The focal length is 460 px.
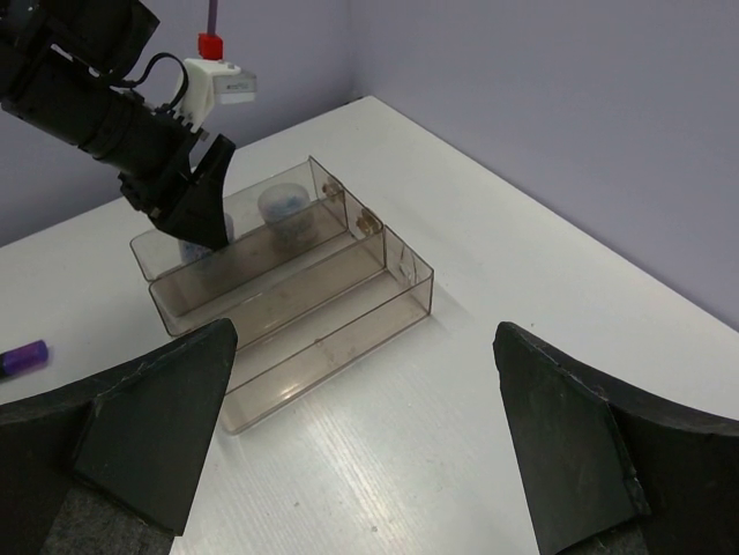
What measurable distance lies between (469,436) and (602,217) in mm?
288

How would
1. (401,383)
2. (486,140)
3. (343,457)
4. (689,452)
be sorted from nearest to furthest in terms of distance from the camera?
(689,452) < (343,457) < (401,383) < (486,140)

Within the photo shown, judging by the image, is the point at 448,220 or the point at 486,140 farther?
the point at 486,140

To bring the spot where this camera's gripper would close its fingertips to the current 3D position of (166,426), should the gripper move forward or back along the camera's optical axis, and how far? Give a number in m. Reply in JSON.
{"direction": "back", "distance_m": 0.046}

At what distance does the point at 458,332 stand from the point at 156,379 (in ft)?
1.219

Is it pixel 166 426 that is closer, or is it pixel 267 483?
pixel 166 426

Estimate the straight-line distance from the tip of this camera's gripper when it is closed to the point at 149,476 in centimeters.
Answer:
7.3

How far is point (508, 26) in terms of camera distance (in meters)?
0.482

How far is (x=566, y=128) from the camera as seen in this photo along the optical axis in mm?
484

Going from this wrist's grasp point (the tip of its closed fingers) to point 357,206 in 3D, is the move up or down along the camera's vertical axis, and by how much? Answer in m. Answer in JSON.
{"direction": "up", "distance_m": 0.093}

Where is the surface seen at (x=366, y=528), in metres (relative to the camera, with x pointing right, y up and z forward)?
(-0.009, -0.190, 0.337)

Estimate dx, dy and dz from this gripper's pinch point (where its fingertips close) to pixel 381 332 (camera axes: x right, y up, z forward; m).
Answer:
(0.008, -0.037, 0.295)

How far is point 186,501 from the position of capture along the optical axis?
4.48 inches

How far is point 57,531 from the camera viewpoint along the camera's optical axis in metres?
0.072

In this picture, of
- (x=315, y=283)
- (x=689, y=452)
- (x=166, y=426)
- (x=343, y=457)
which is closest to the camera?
(x=689, y=452)

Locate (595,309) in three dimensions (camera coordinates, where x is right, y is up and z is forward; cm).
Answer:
(21.6, -3.4, 45.2)

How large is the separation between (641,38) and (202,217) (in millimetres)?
410

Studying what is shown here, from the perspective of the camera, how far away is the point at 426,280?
0.415 meters

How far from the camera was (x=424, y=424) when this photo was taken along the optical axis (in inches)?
15.25

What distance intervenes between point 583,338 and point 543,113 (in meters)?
0.248

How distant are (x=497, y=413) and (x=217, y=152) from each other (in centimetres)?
33.0

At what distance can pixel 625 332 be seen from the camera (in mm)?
432

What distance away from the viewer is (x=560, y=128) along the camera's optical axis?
1.607 ft

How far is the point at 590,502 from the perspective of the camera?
3.17 inches

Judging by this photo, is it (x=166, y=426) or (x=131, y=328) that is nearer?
(x=166, y=426)

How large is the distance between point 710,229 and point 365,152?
0.430 m

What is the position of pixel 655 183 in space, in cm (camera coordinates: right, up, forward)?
(26.4, 8.8, 42.9)
